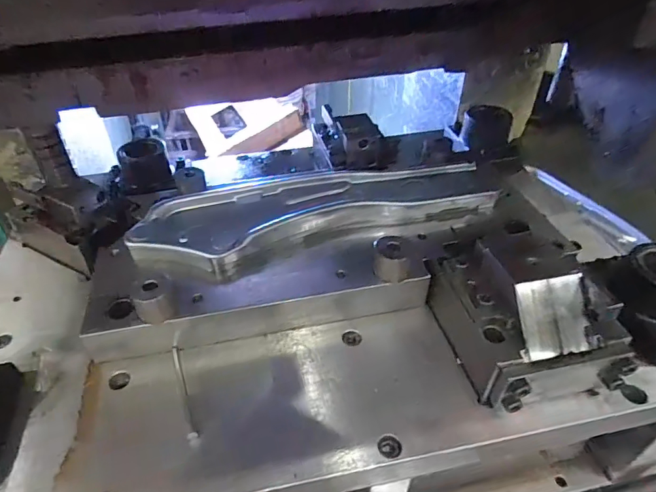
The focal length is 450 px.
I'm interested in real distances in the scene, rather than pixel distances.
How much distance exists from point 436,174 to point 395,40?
314mm

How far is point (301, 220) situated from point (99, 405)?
0.949 ft

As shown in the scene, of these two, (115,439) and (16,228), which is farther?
(16,228)

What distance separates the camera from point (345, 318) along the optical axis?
490 mm

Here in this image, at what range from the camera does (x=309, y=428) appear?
1.527 feet

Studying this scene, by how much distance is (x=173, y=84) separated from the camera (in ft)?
0.975

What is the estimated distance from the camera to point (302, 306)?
49.0cm

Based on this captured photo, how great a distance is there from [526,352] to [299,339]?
0.718 feet

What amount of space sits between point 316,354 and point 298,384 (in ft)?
0.117

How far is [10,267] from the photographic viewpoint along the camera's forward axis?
54.9 cm

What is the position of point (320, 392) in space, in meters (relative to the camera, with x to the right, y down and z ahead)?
(-0.009, 0.154, 0.474)

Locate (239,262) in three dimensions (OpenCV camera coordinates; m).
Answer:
(-0.103, 0.019, 0.513)

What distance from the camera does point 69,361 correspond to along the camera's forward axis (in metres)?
0.458

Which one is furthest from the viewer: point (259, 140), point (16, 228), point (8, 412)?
point (259, 140)

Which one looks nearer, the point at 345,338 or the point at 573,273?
the point at 573,273

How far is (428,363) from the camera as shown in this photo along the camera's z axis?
1.537ft

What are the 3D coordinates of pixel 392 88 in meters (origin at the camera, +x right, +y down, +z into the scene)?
(0.221, -0.548, 1.590)

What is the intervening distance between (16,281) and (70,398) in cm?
20.4

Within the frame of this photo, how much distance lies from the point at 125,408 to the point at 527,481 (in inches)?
19.24

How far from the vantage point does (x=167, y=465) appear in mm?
422

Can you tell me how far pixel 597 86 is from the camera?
0.291 m

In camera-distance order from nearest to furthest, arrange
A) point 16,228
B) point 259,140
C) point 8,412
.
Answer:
point 8,412, point 16,228, point 259,140

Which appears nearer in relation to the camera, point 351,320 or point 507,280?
point 507,280
